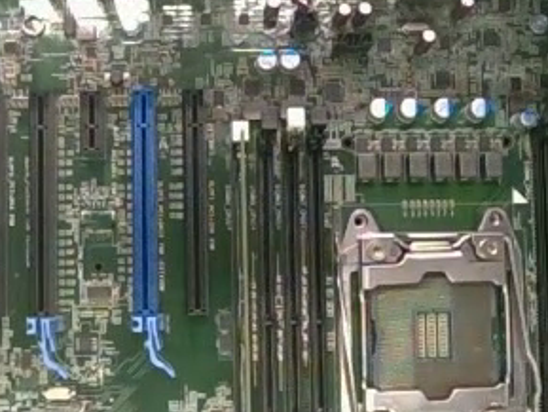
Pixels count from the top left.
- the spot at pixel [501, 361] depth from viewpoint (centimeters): 30.5
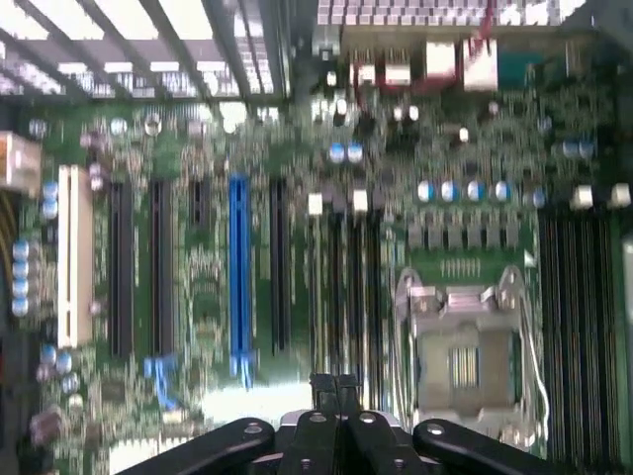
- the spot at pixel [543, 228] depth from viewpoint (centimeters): 20.7
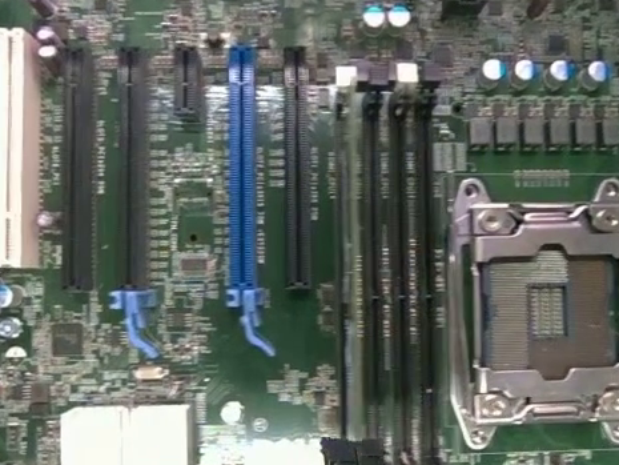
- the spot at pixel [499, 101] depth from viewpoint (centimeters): 20.5
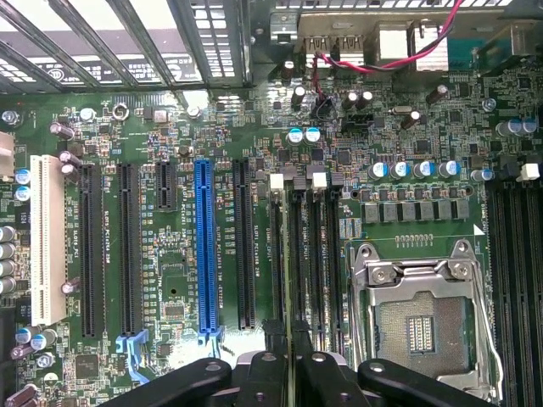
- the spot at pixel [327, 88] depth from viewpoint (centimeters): 18.8
